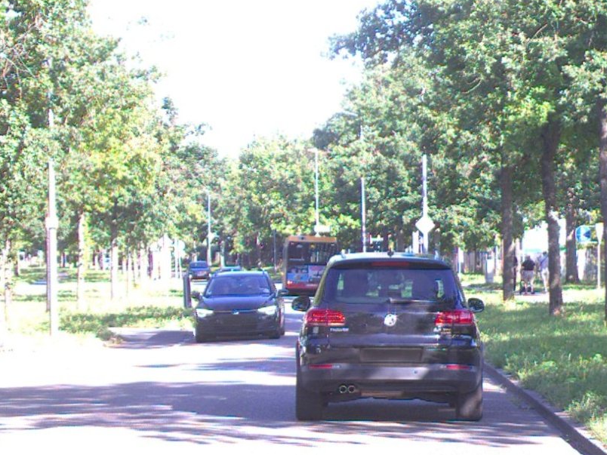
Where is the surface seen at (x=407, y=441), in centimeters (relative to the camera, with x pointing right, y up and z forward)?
(85, -176, 2134)

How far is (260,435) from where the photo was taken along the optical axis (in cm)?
2205

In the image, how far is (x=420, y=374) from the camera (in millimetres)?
24248

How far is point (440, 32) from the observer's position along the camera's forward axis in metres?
56.1

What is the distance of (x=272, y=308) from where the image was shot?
5410 cm

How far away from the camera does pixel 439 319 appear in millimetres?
24308

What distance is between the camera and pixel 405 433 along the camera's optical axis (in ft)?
73.2

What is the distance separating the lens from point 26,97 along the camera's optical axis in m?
49.1

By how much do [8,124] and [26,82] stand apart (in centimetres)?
919

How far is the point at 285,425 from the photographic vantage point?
76.2 feet

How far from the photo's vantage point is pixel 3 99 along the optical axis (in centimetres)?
5075

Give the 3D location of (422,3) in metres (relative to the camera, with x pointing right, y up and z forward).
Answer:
(2.57, 4.80, 55.89)

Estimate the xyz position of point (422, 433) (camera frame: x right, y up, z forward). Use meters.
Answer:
(1.03, -1.76, 22.29)
